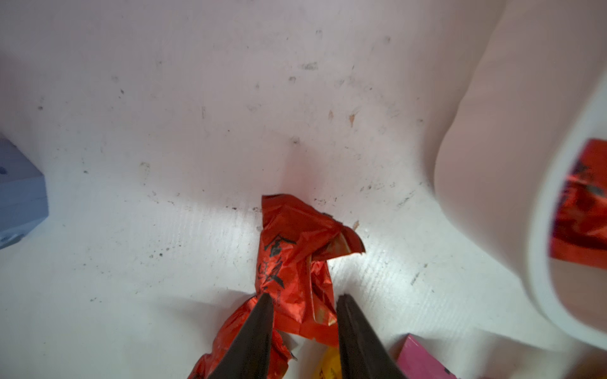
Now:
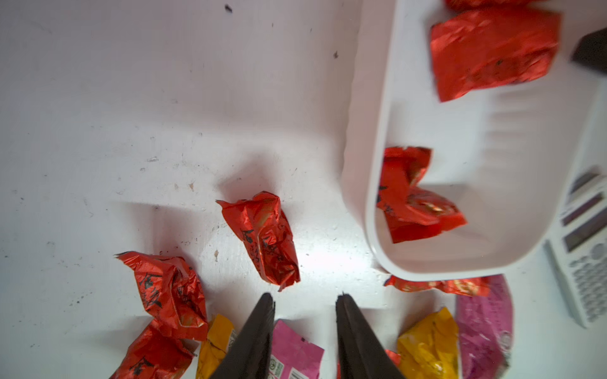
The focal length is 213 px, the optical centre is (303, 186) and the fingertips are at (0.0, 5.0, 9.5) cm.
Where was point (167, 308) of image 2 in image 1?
[291, 290]
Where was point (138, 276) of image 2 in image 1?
[266, 236]
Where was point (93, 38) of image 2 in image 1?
out of view
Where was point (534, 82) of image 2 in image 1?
out of view
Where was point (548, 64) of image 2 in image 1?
out of view
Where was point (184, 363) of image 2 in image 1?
[281, 366]
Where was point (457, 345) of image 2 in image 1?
out of view
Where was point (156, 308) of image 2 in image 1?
[277, 287]
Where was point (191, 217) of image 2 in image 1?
[337, 166]
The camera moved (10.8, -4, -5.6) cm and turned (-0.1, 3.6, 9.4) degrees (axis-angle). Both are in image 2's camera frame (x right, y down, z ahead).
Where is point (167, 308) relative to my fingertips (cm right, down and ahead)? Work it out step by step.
In image 1: (291, 290)
Lens distortion: small
Corrected for the turn = (291, 290) rotated by (0.1, -3.6, -9.4) degrees = (295, 292)
Shift in x = 295 − 167 = 128 px
Pixels from centre = 295 − 303 = -8 px
Depth = (focal length × move right − pixels from centre × move ahead) / shift = (213 × 10.8 − (-8) × (-5.6)) / 128 = (2300.4 − 44.8) / 128 = 2255.6 / 128 = 17.6 cm
Right of the camera ≈ -11.3 cm
Down from the camera ≈ 9.5 cm
Offset = (right, down, depth) − fingertips = (-11.3, 9.5, 17.6) − (0.0, 5.0, 9.5) = (-11.3, 4.5, 8.1) cm
If I closed now, would that point be between the fingertips? no
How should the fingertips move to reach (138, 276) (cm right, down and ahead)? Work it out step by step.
In image 1: (266, 236)
Lens distortion: small
Corrected for the turn = (266, 236) rotated by (0.1, -3.6, -9.4) degrees = (261, 243)
Shift in x = 261 − 138 = 123 px
Pixels from centre = 261 − 303 = -42 px
Depth = (focal length × move right − pixels from centre × move ahead) / shift = (213 × 10.8 − (-42) × (-5.6)) / 123 = (2300.4 − 235.2) / 123 = 2065.2 / 123 = 16.8 cm
Right of the camera ≈ -13.1 cm
Down from the camera ≈ 6.6 cm
Offset = (right, down, depth) − fingertips = (-13.1, 6.6, 16.8) − (0.0, 5.0, 9.5) = (-13.1, 1.6, 7.3) cm
If I closed now, would that point be between the fingertips? no
